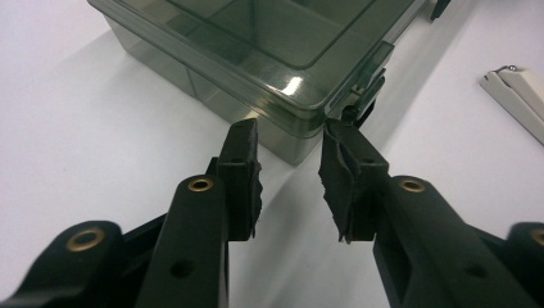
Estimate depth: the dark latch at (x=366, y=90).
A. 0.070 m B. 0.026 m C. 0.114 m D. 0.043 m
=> C. 0.114 m
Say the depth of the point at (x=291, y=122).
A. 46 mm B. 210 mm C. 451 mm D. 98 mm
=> D. 98 mm
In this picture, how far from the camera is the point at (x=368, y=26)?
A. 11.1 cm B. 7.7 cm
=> A. 11.1 cm
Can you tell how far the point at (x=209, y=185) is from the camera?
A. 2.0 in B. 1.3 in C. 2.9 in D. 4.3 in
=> C. 2.9 in
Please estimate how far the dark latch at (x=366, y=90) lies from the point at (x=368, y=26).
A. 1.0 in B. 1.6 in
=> A. 1.0 in
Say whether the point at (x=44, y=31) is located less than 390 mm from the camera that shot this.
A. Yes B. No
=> A. Yes
